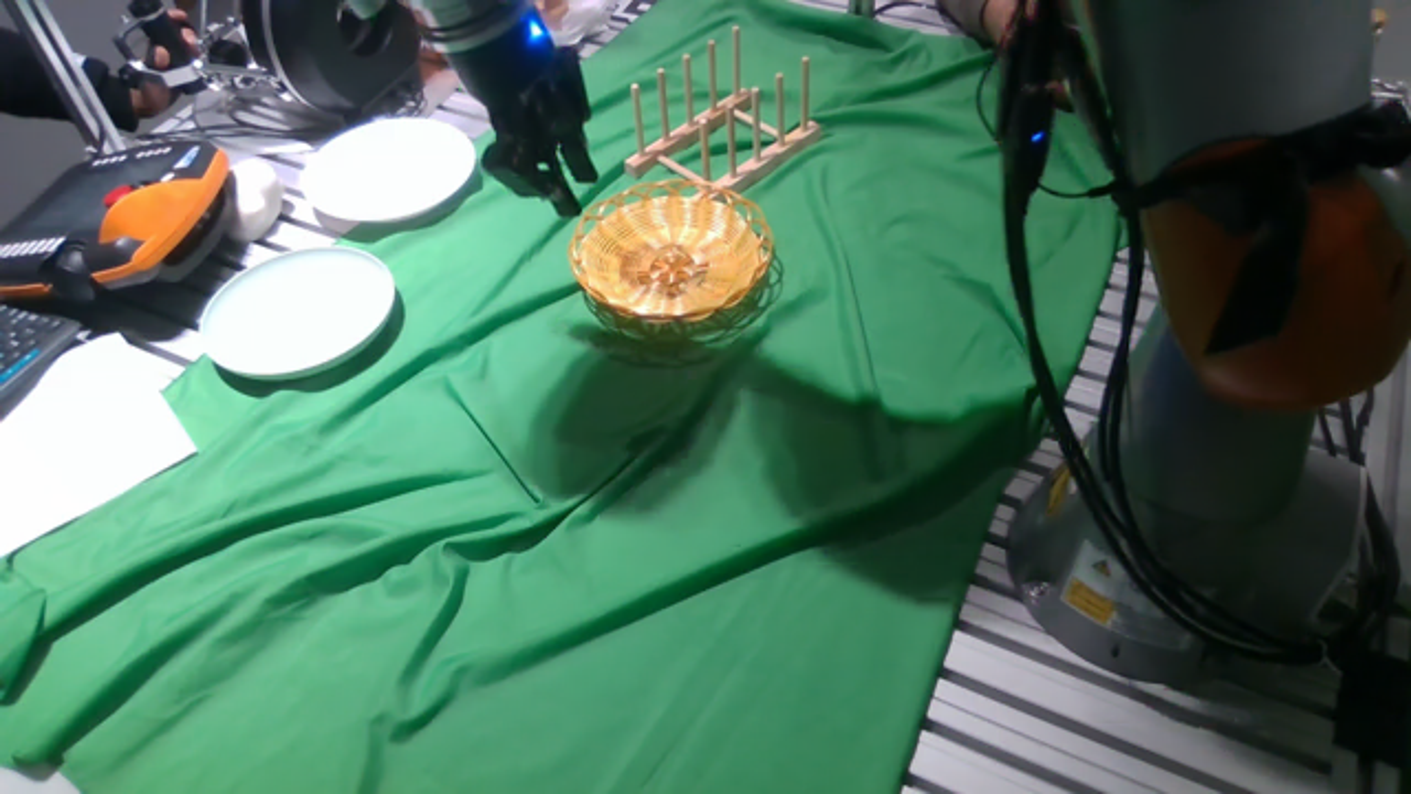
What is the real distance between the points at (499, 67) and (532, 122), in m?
0.059
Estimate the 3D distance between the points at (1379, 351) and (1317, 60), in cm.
14.1
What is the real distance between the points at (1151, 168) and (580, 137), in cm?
46.5
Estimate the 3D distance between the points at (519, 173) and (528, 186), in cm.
3.2
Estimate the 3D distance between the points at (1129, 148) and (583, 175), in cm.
47.4
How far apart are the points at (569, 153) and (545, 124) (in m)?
0.071
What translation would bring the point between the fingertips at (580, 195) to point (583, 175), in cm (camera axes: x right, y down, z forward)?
0.1, -1.9, 0.9
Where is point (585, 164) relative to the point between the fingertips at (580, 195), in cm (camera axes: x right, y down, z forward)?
0.4, -2.5, -0.3
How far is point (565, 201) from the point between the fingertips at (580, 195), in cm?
3.4
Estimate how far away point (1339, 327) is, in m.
0.480
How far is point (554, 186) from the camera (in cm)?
80.2
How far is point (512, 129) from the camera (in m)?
0.747
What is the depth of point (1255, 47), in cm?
45.7
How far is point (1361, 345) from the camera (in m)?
0.483
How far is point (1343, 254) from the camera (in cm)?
46.9
